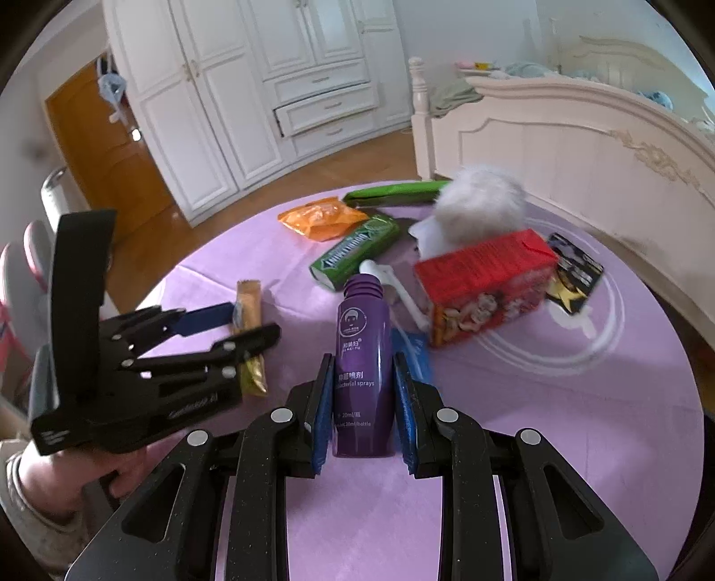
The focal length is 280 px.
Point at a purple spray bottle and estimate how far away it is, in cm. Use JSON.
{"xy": [363, 408], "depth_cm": 10.1}
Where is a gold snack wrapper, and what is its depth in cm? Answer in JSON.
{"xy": [246, 315], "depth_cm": 20.2}
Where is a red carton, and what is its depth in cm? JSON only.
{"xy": [480, 287], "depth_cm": 13.4}
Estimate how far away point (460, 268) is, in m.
0.14
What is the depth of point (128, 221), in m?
1.96
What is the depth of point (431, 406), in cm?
8.8
